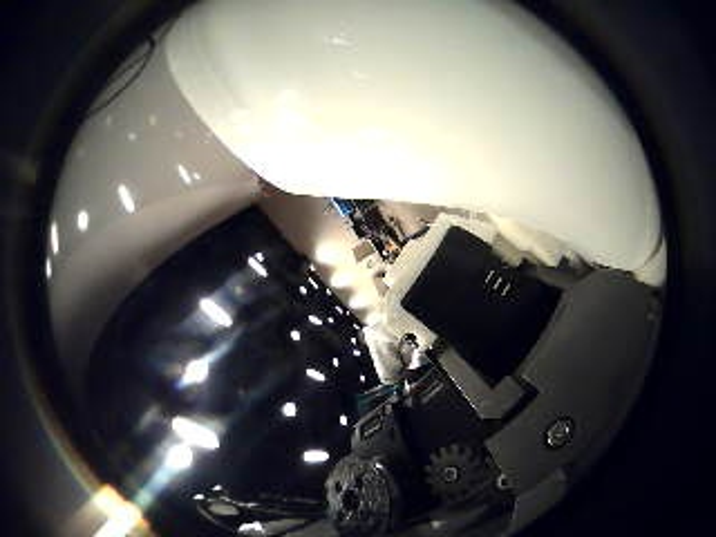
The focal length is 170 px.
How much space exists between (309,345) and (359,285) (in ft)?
10.75

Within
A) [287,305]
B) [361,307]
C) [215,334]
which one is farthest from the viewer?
[361,307]

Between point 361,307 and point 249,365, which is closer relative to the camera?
point 249,365

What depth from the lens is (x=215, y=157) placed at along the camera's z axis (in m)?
1.08

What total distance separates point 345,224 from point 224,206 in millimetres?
3746

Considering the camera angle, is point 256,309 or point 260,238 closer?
point 256,309

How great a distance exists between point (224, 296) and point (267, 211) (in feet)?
11.97

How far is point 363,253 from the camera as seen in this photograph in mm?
6133

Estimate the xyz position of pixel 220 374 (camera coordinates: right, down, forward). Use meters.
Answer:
(-2.320, 1.894, 2.045)

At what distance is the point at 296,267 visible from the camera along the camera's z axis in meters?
5.83

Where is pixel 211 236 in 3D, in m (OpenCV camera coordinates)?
(-3.519, -0.694, 3.305)

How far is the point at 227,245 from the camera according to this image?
143.19 inches

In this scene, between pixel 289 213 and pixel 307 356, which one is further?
pixel 289 213

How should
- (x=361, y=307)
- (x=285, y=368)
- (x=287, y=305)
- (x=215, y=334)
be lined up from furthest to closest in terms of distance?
(x=361, y=307)
(x=287, y=305)
(x=285, y=368)
(x=215, y=334)

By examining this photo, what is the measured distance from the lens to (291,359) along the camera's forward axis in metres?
3.59

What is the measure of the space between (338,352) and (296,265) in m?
3.40

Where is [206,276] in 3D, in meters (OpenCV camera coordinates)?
(-3.074, 0.245, 2.777)

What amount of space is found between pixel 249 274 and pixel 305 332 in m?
2.21

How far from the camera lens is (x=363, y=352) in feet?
21.99

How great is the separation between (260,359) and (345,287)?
14.948 feet

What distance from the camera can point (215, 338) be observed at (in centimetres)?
233.1

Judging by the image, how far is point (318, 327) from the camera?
5152 millimetres

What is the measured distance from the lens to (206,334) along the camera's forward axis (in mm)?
2189
